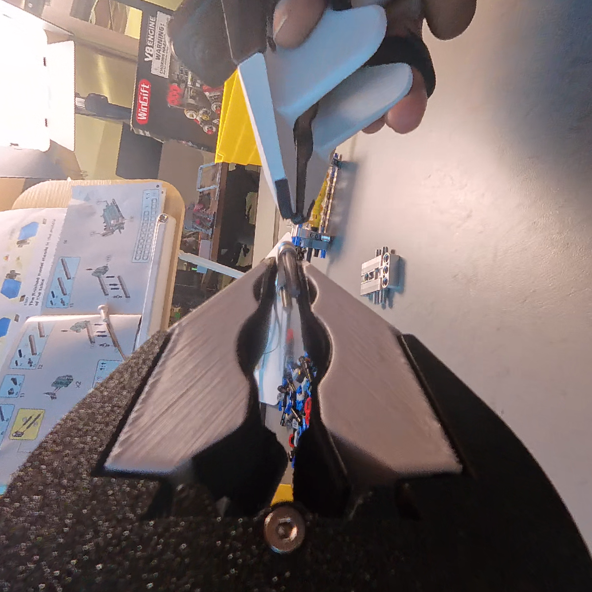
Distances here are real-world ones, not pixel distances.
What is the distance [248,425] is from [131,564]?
29mm

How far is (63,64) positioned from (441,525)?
850mm

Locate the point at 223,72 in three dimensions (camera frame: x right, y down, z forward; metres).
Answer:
(-0.048, -0.149, 0.240)

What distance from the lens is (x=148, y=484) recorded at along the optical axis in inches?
2.39

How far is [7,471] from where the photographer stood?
32.1 centimetres

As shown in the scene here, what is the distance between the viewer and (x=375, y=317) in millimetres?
103

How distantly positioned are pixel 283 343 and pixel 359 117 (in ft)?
1.017

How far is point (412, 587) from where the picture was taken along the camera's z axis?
0.150ft

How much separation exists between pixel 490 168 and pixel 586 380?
0.343ft

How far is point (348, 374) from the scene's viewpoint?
84 millimetres

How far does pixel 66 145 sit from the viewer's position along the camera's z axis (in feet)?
2.211

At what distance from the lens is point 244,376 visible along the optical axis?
0.082 m

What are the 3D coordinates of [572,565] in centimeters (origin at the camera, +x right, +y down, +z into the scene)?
(4.0, 3.9, 5.2)

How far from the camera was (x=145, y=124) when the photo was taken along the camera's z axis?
25.12 inches

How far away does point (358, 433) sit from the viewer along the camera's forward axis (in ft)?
0.230

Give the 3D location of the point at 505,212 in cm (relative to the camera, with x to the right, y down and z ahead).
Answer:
(9.4, -3.7, 16.2)
